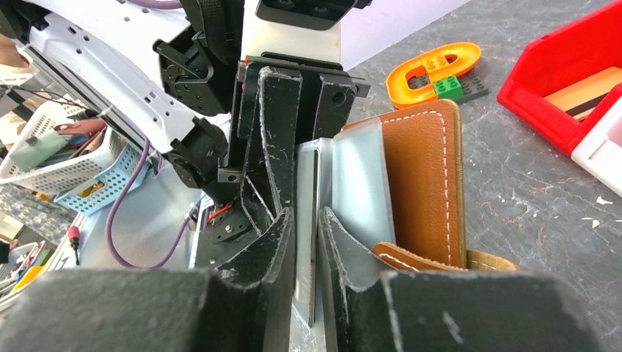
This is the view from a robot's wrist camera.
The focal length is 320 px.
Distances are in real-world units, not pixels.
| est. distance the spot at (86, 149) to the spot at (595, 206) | 89.7cm |
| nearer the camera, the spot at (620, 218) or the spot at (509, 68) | the spot at (620, 218) |
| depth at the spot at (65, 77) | 67.0cm |
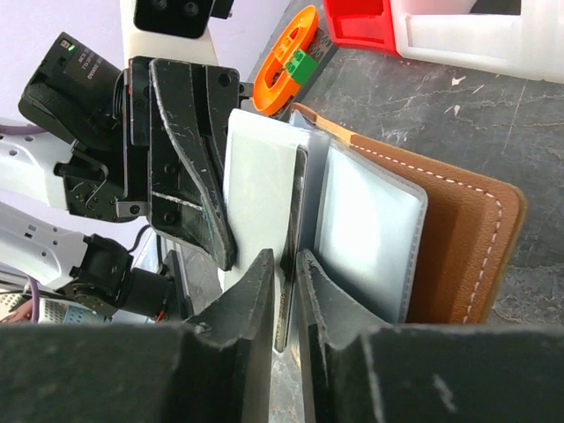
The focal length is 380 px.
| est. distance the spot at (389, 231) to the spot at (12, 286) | 91.6cm |
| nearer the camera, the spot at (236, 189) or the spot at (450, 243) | the spot at (450, 243) |
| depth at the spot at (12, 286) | 79.1cm |
